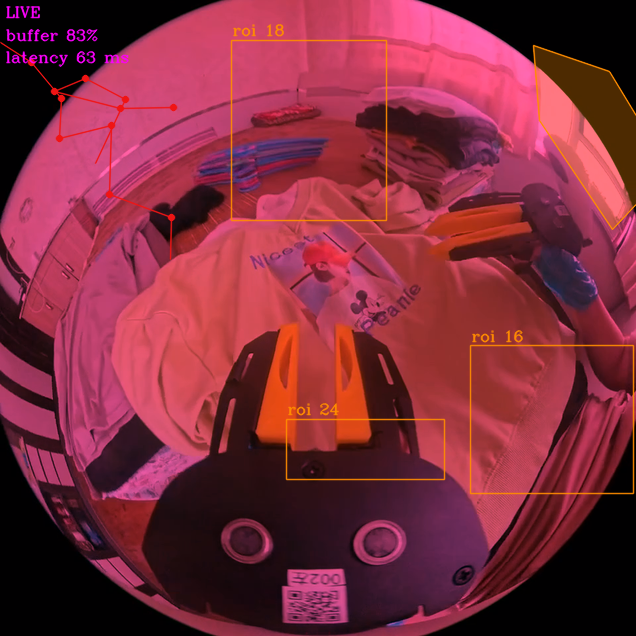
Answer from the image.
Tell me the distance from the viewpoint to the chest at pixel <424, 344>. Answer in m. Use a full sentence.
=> Along the camera's viewing axis, the chest at pixel <424, 344> is 0.218 metres out.
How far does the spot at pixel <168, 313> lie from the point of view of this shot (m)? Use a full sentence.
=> Relative to the camera, the spot at pixel <168, 313> sits at a depth of 0.209 metres.
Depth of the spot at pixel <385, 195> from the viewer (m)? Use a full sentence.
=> From the viewpoint of this photo, the spot at pixel <385, 195> is 0.307 metres away.
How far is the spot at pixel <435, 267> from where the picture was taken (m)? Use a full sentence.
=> By my estimate, the spot at pixel <435, 267> is 0.244 metres from the camera.
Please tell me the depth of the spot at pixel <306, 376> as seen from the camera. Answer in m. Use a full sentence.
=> In camera coordinates, the spot at pixel <306, 376> has a depth of 0.206 metres.
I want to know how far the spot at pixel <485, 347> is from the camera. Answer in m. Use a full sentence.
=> The estimated depth of the spot at pixel <485, 347> from the camera is 0.181 metres.
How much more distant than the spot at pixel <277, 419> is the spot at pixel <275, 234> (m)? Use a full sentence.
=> The front-to-back separation from the spot at pixel <277, 419> back to the spot at pixel <275, 234> is 0.241 metres.
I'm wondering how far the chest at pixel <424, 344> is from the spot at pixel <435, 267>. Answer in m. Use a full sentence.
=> The distance from the spot at pixel <435, 267> to the chest at pixel <424, 344> is 0.121 metres.
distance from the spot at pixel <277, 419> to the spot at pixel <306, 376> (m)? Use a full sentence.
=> The distance separating the spot at pixel <277, 419> and the spot at pixel <306, 376> is roughly 0.142 metres.
